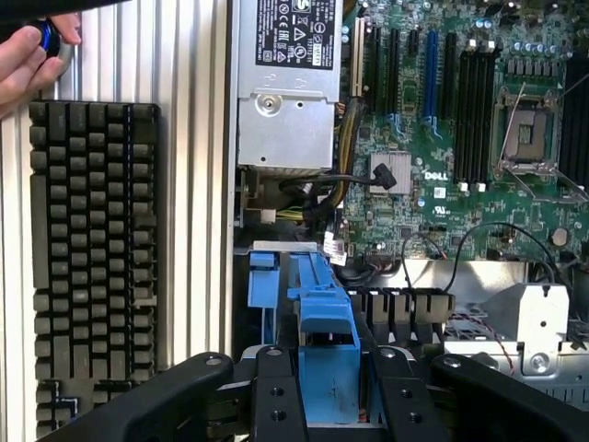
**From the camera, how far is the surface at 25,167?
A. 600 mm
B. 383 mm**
B

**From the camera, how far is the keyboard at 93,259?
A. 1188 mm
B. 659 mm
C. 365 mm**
C

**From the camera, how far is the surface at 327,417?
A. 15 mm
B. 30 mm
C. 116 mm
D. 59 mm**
C

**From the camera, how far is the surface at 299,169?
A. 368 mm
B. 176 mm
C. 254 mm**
C

